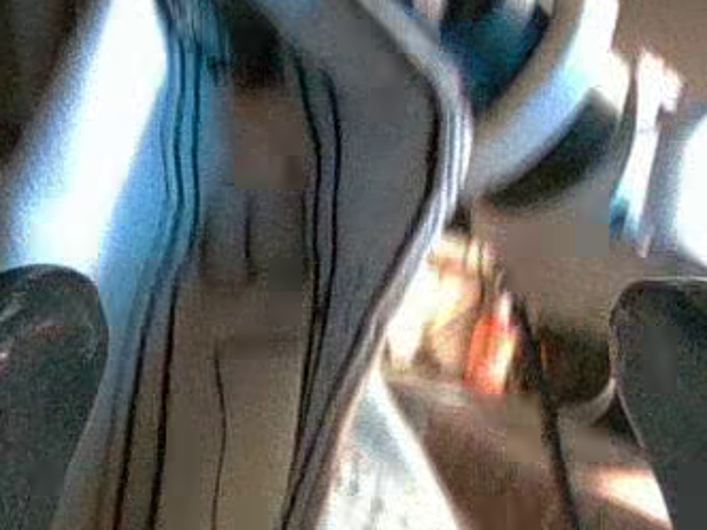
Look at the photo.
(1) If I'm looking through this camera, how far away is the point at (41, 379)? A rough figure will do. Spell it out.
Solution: Eight centimetres
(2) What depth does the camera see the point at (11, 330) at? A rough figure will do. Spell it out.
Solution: Eight centimetres
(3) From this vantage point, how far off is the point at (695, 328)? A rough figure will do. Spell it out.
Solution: Nine centimetres
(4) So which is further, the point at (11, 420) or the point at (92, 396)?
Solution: The point at (92, 396)
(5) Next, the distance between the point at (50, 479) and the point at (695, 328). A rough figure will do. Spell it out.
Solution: Seven centimetres
